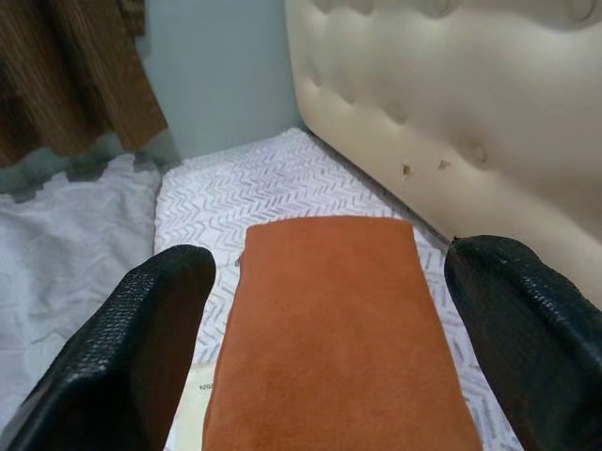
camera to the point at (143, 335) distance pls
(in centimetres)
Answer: 6.3 cm.
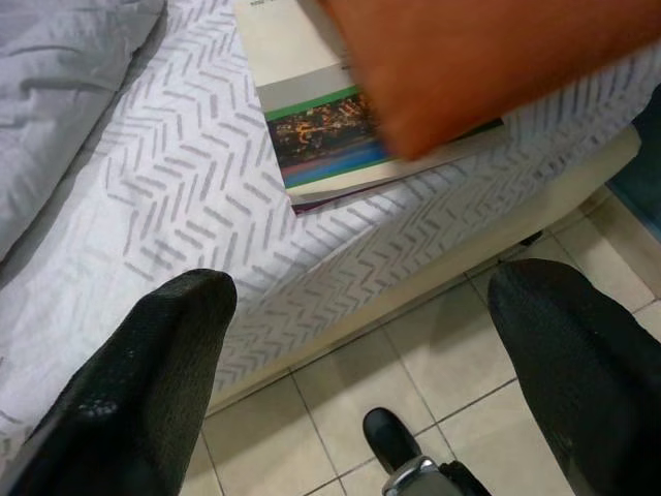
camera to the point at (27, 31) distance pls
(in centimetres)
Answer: 37.5 cm.
